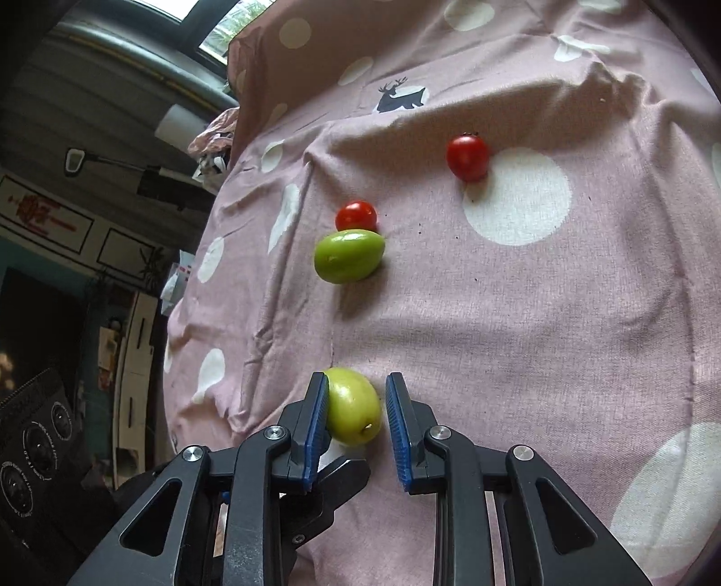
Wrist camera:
<question>Which one is deeper in the image, the darker green fruit at pixel column 349, row 255 or the pink spotted cloth at pixel column 517, row 315?</question>
<answer>the darker green fruit</answer>
<question>Which one is deeper in the image, the red tomato at pixel column 355, row 215 or the pale green fruit at pixel column 354, row 408?</question>
<answer>the red tomato</answer>
<question>Which one is deeper in the image, the spot at pixel column 443, row 82 or the spot at pixel column 189, row 360?</question>
<answer>the spot at pixel column 189, row 360</answer>
<question>Which one is deeper in the image, the spot at pixel column 409, row 127 or the spot at pixel column 517, row 104?</question>
<answer>the spot at pixel column 409, row 127</answer>
<question>Which one is deeper in the image, the spot at pixel column 454, row 313 or the spot at pixel column 156, row 230?</question>
<answer>the spot at pixel column 156, row 230</answer>
<question>If you stretched a string from the pale green fruit at pixel column 354, row 408 straight to the darker green fruit at pixel column 349, row 255, how long would it be?</question>
<answer>85 mm</answer>
<question>Range to the spot at pixel column 264, row 196?</question>
<answer>297 mm</answer>
